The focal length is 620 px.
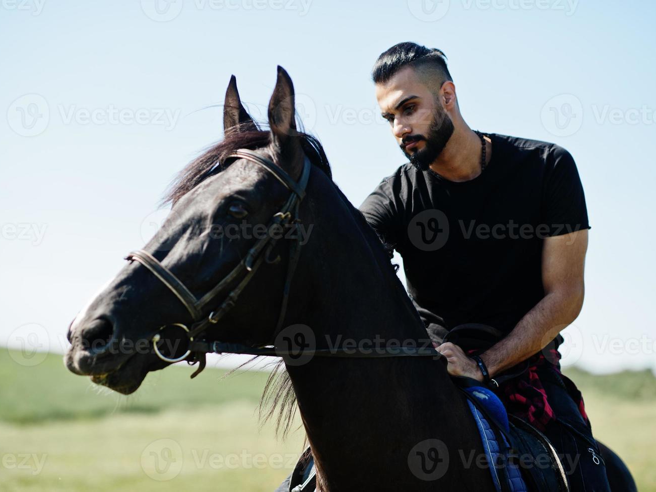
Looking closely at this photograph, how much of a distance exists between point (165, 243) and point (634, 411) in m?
33.8

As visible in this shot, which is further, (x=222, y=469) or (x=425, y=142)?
(x=222, y=469)

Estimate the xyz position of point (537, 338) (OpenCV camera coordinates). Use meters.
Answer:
(1.31, 0.58, 3.87)

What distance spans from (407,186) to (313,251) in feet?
6.07

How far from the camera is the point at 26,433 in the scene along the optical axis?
1308 inches

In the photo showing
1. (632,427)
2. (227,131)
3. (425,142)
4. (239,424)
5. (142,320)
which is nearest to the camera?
(142,320)

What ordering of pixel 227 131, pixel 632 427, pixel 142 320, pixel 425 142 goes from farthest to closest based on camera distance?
pixel 632 427 → pixel 425 142 → pixel 227 131 → pixel 142 320

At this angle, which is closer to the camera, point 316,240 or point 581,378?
point 316,240

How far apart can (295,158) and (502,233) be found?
6.03 feet

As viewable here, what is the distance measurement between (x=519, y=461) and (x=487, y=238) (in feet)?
4.98

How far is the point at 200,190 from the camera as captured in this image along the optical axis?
9.72 feet

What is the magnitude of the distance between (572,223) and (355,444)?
221 centimetres

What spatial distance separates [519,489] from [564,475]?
0.37 m

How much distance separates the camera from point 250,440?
31.0 meters

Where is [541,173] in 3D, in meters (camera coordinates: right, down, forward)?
(1.50, -0.51, 4.33)

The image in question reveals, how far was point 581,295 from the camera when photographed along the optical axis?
410 centimetres

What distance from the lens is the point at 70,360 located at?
258 cm

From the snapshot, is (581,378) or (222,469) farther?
(581,378)

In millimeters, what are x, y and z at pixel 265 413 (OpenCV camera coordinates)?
(-375, 1003, 3693)

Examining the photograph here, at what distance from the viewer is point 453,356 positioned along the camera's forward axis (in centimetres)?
372

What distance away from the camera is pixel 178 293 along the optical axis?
2.70 m

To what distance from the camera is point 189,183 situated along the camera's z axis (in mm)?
3149

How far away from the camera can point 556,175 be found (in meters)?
4.31
